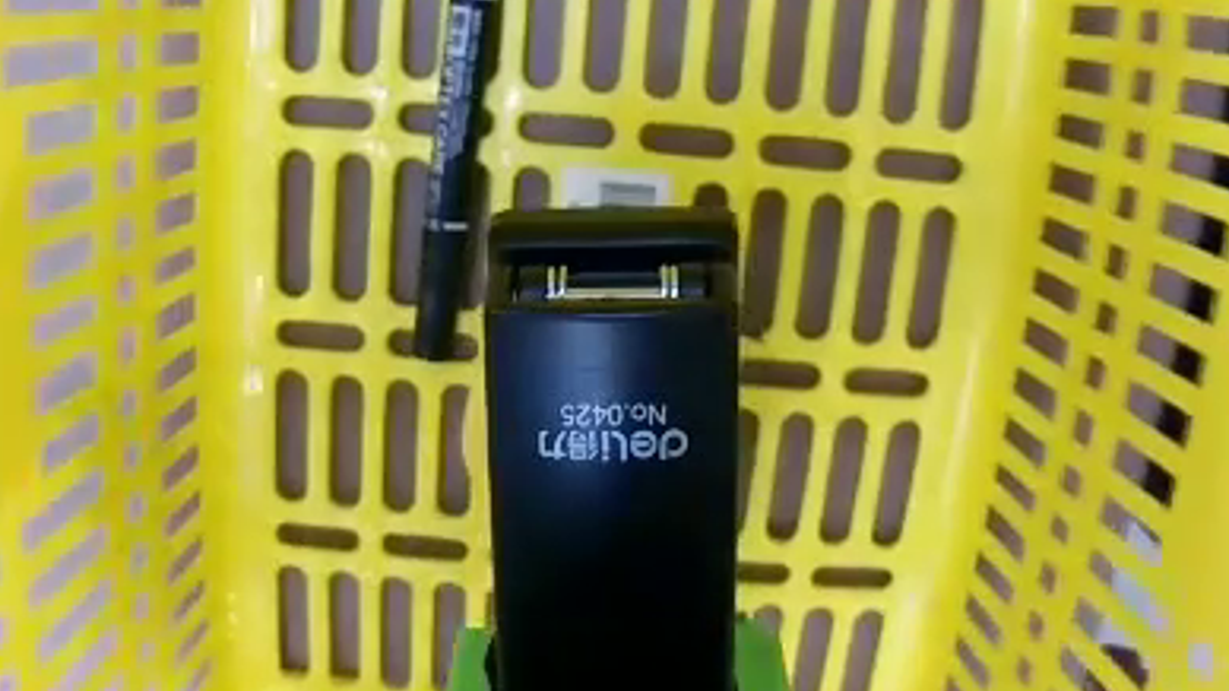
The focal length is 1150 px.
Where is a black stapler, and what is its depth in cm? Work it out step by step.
Position in the image: (606, 629)
Endpoints: (491, 636), (732, 634)
Apparent size = √((732 − 491)² + (636 − 634)²) = 241 px
Real size ≈ 2.5 cm
Depth = focal length × real size ÷ apparent size = 1150 × 2.5 ÷ 241 = 11.9 cm
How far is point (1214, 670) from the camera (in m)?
0.18
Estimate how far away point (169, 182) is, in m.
0.23
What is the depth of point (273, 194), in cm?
26.0
